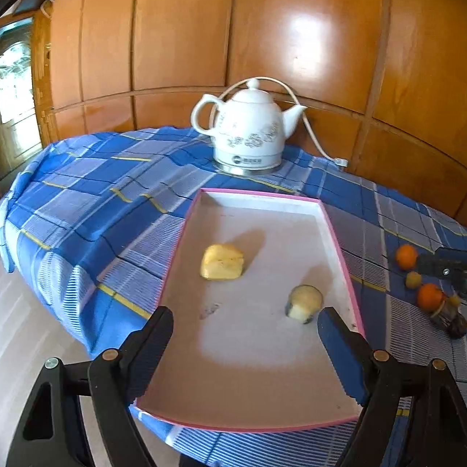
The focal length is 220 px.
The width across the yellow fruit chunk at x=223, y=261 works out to 4.5 centimeters.
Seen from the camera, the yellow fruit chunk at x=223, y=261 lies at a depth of 23.1 centimeters.
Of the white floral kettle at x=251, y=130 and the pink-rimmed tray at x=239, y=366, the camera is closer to the pink-rimmed tray.
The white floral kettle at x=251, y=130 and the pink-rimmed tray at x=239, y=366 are 37.6 centimeters apart.
